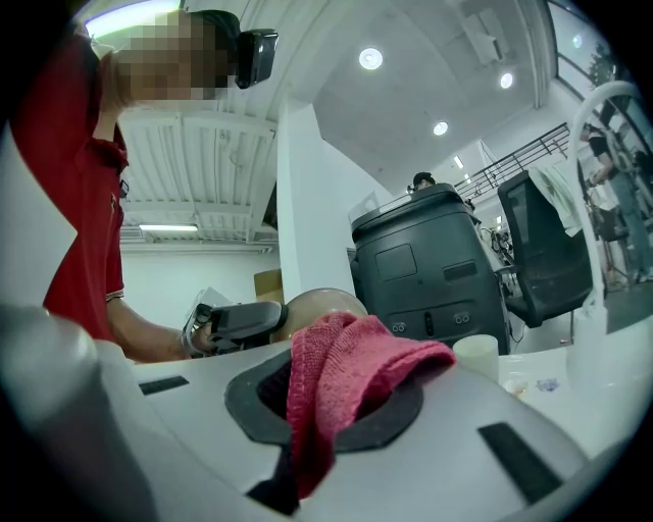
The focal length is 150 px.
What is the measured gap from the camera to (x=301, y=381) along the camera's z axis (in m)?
0.060

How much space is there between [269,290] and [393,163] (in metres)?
5.174

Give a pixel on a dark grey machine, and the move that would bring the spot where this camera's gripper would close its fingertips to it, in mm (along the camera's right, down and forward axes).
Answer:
(430,266), offset (367, -29, 380)

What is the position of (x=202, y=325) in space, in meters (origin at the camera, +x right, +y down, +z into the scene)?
(-0.156, 0.082, 0.150)

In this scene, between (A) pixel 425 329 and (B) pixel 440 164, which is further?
(B) pixel 440 164

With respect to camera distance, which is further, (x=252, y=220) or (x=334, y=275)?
(x=252, y=220)

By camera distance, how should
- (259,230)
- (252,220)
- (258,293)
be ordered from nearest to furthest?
(258,293) → (252,220) → (259,230)

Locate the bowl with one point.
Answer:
(323, 301)

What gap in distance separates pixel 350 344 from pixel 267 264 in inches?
166.27

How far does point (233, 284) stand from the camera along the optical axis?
334.6 centimetres

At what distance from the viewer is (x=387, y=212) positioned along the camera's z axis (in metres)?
0.564

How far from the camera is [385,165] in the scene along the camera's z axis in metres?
4.375

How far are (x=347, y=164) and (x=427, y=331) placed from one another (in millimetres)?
3033

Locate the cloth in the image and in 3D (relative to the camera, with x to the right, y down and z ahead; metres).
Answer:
[348, 372], at (0.009, 0.051, 0.060)

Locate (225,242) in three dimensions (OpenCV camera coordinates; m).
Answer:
(-2.574, -0.442, 3.426)

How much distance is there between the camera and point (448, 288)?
0.440 metres

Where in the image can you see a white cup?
(474, 357)

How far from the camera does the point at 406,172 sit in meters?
4.613

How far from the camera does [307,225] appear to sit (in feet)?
1.984

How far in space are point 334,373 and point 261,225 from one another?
3.496 meters

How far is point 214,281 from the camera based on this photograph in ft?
10.323
